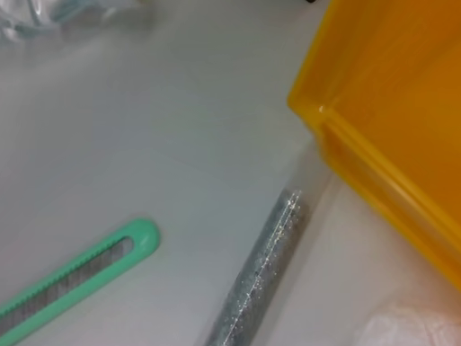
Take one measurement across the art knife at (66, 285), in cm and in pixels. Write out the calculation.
Real size ≈ 1.6 cm
Edges: (56, 270), (77, 302)
Apparent size = sqrt((77 - 56)^2 + (302 - 270)^2) = 38 px
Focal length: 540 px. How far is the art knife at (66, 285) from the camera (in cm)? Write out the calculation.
Depth = focal length * real size / apparent size = 540 * 1.6 / 38 = 22.7 cm
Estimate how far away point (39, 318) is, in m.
0.23
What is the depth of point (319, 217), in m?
0.23
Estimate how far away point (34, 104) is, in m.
0.26
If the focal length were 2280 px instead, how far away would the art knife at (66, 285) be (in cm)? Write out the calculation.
Depth = focal length * real size / apparent size = 2280 * 1.6 / 38 = 96.0 cm
